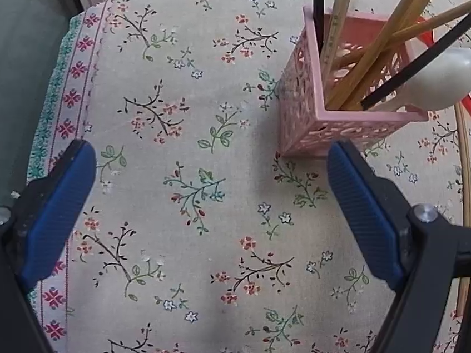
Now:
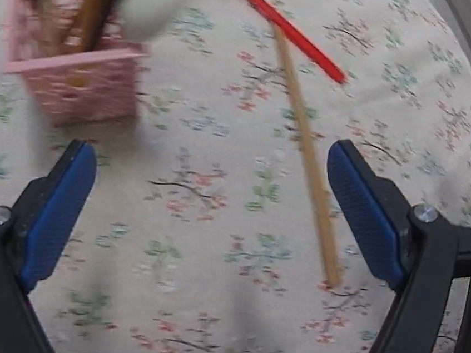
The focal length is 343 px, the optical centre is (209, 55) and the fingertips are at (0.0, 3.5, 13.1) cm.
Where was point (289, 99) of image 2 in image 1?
[459, 157]
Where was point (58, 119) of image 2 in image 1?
[289, 152]
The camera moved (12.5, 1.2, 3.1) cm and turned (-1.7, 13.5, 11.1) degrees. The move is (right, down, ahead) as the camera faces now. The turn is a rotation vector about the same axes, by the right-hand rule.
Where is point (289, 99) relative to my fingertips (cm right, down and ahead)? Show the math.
In image 1: (459, 157)
Lens distortion: too large to triangulate
Depth ≈ 27.6 cm
Right of the camera ≈ 6.5 cm
Down from the camera ≈ 3.7 cm
Offset = (right, down, depth) - fingertips = (6.5, 3.7, 27.6) - (0.0, 3.5, 13.1) = (6.5, 0.2, 14.5) cm
Between the fingers? no
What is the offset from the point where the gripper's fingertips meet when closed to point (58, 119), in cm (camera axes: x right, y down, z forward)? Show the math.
In image 1: (289, 152)
Lens distortion: too large to triangulate
Depth ≈ 22.9 cm
Right of the camera ≈ -11.0 cm
Down from the camera ≈ 4.7 cm
Offset = (right, down, depth) - fingertips = (-11.0, 4.7, 22.9) - (0.0, 3.5, 13.1) = (-11.0, 1.2, 9.8) cm
Between the fingers? no
